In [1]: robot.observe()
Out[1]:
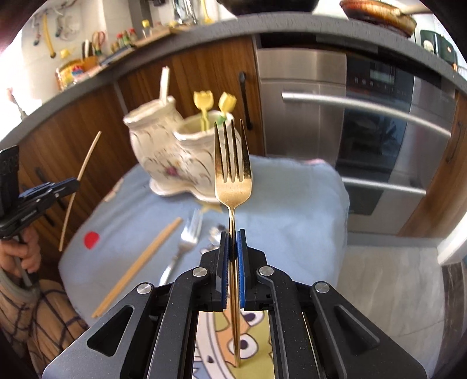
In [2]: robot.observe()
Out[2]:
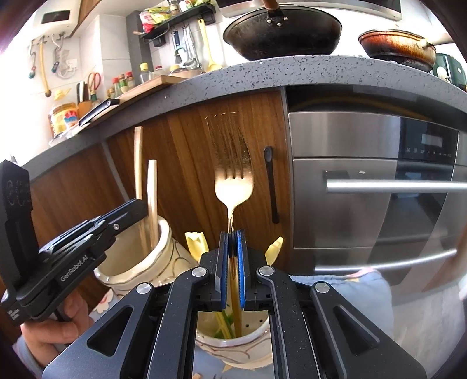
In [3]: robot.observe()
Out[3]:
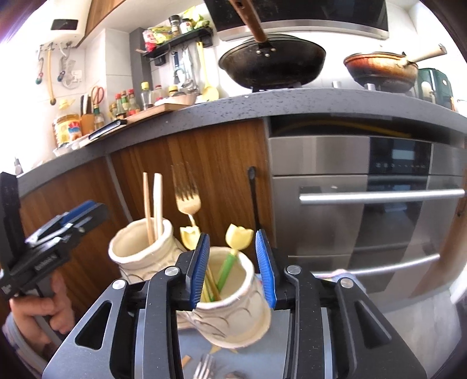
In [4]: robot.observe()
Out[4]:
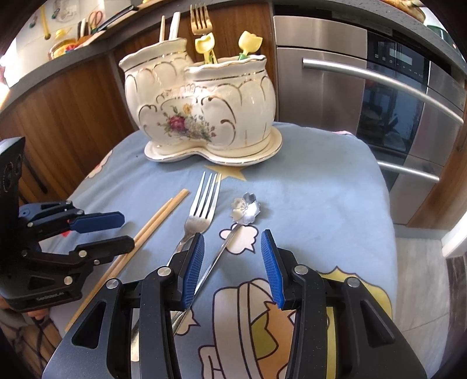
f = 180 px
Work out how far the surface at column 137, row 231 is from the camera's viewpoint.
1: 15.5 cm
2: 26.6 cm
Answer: 1
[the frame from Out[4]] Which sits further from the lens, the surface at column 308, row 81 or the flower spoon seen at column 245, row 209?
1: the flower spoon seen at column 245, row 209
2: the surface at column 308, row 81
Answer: 2
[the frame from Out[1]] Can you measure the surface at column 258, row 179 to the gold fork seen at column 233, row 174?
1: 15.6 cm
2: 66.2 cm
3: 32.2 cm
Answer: 1
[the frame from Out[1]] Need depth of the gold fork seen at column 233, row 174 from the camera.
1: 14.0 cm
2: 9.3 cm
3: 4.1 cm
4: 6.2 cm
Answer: 1
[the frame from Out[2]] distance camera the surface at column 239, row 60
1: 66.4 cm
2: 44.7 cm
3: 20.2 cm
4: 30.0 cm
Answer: 1
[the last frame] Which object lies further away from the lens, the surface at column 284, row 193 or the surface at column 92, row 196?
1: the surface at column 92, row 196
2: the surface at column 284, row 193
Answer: 1
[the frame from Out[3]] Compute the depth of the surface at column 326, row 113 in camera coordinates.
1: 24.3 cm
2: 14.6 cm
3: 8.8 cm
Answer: 1
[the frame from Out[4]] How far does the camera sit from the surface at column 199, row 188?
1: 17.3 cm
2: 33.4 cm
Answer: 1
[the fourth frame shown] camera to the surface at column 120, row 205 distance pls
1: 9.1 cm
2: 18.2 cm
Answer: 2
